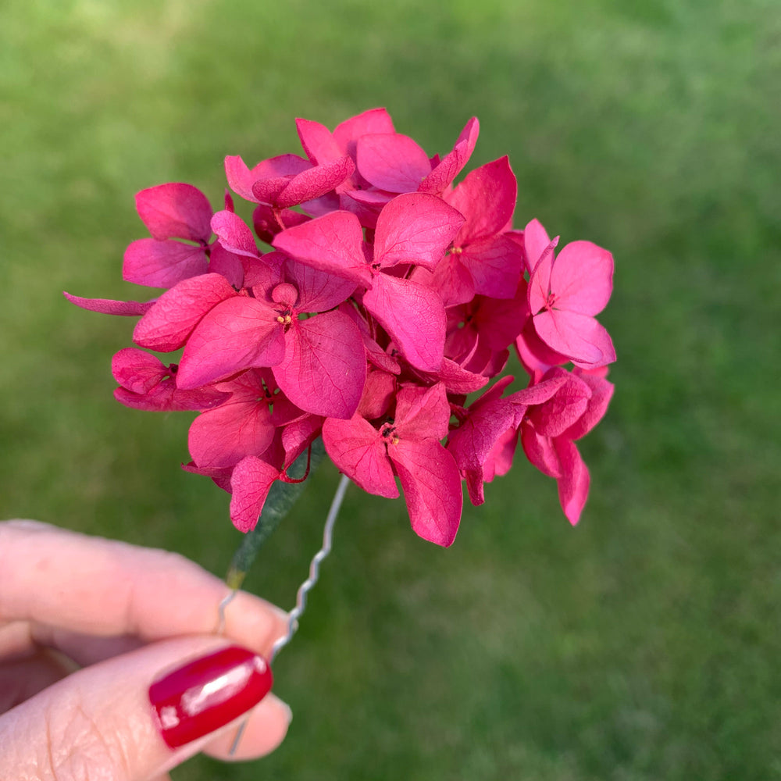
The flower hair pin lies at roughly 10.3 cm from the camera.
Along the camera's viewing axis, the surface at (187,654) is 14.2 cm out.
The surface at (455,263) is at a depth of 10.8 cm.
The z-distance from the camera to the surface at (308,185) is 9.6 cm.
